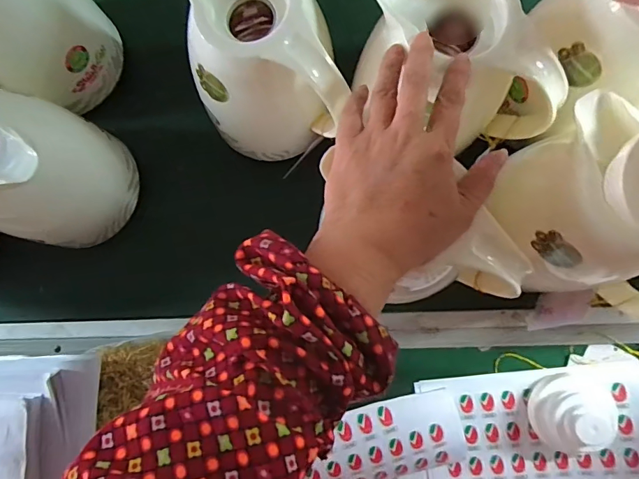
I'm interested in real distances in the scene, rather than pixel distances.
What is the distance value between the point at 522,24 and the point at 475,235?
16.4 centimetres

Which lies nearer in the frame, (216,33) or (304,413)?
(304,413)

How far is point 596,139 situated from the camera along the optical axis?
34.5cm

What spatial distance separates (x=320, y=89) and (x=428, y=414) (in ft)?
1.100

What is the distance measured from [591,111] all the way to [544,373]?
0.290 m

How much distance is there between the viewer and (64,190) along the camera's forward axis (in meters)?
0.383

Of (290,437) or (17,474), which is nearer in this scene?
(290,437)

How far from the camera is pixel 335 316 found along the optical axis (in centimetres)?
24.5

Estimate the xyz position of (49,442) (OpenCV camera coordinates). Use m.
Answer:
(-0.233, 0.175, 0.364)

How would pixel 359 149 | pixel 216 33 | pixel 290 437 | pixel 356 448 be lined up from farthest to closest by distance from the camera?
pixel 356 448 → pixel 216 33 → pixel 359 149 → pixel 290 437

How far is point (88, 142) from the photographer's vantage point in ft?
1.396

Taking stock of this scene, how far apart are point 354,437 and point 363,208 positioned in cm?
26.6

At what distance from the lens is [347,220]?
11.56 inches

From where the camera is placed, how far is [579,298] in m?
0.461

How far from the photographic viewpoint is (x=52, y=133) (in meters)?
0.378

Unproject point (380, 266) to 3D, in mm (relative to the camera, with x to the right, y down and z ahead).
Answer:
(38, 17, 283)

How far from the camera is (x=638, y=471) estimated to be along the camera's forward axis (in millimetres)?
487

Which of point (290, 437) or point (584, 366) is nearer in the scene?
point (290, 437)

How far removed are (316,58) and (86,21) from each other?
0.283 metres

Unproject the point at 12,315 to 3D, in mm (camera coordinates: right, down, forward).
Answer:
(-354, 88, 483)

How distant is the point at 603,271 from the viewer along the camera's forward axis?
43.8 centimetres

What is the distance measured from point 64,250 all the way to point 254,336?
0.352 metres

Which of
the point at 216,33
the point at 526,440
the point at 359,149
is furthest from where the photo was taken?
the point at 526,440
